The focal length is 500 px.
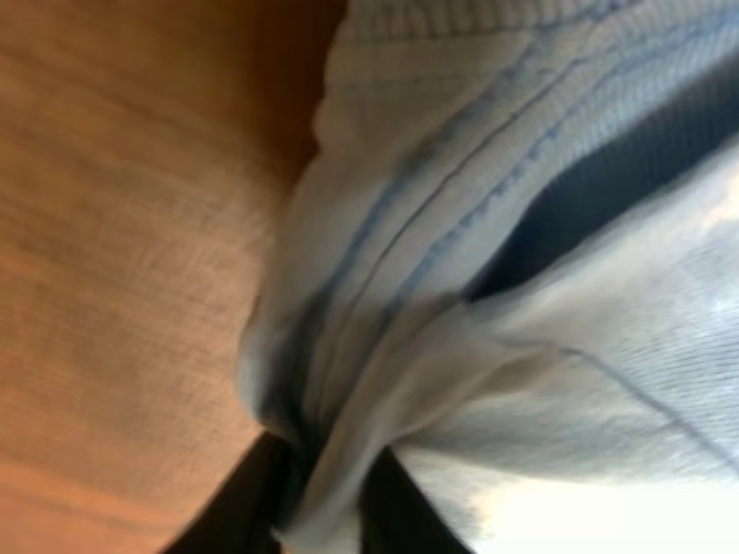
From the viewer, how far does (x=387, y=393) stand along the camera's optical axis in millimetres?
80

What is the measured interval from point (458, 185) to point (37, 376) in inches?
3.38

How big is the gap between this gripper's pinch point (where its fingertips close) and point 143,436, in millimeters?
37

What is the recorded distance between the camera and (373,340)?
7.7 centimetres

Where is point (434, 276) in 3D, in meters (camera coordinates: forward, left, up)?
(0.071, -0.009, 0.000)

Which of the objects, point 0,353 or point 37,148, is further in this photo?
point 0,353

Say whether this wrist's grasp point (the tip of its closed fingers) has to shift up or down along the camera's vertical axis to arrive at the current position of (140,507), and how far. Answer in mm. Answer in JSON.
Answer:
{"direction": "down", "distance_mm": 22}

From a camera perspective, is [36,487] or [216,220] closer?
[216,220]

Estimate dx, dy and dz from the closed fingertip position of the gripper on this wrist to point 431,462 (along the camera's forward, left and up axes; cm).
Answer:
(0.1, -2.1, -0.1)

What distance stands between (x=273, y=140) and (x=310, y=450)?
5.2 centimetres

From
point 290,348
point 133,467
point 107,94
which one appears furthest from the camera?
point 133,467

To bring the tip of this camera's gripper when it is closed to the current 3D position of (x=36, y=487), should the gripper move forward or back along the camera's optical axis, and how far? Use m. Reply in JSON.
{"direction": "forward", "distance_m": 0.022}

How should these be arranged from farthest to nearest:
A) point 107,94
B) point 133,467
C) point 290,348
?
point 133,467, point 290,348, point 107,94

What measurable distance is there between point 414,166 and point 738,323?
0.053m

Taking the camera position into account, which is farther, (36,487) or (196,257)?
(36,487)

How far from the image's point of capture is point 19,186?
0.219 feet

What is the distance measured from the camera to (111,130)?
61mm

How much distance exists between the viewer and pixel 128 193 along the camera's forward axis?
66 mm

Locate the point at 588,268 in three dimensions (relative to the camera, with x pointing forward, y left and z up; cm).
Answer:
(7.0, -2.9, 0.1)

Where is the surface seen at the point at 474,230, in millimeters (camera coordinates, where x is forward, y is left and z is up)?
(67, -14, 6)

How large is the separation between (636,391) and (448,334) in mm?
34

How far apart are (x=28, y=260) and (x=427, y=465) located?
0.079m

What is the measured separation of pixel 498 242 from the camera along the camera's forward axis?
6.9 centimetres

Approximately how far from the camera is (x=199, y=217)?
0.068 metres

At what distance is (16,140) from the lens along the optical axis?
0.206ft

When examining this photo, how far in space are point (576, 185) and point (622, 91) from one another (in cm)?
1.2

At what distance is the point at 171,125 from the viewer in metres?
0.060
